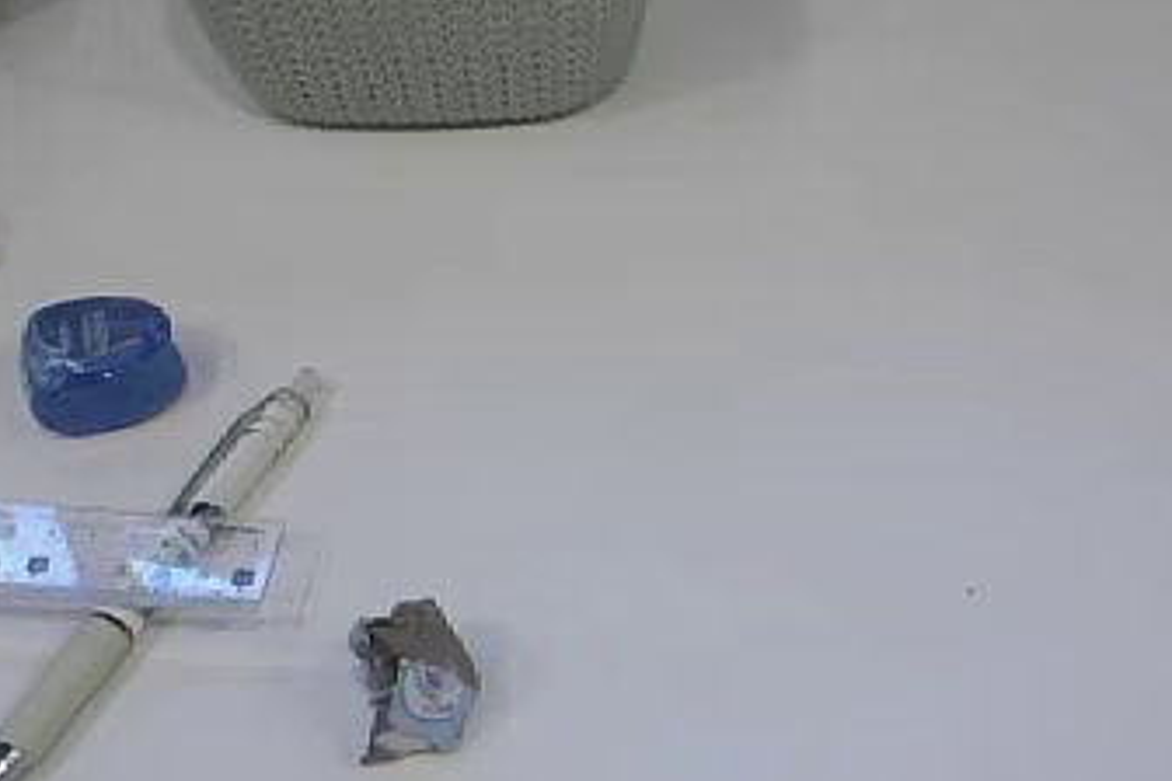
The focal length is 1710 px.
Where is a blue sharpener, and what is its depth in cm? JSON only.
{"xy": [99, 357], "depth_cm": 45.2}
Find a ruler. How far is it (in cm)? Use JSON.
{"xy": [15, 552], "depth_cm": 41.7}
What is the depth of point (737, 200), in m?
0.521
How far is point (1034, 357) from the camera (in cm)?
47.8
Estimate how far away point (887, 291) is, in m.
0.495
